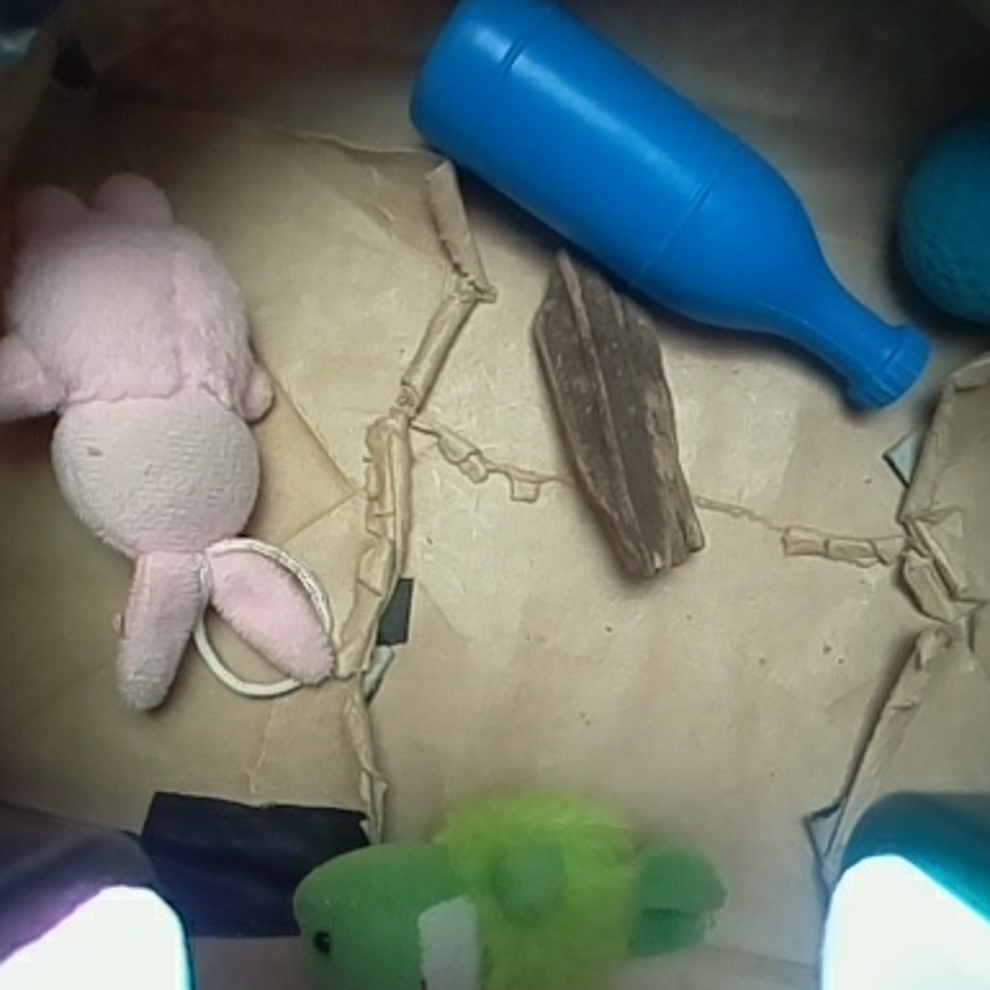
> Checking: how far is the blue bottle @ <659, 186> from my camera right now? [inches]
5.9 in
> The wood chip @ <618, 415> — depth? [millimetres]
162 mm
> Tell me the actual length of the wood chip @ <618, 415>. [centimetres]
6.6 cm
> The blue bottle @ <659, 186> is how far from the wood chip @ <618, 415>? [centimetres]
4.1 cm
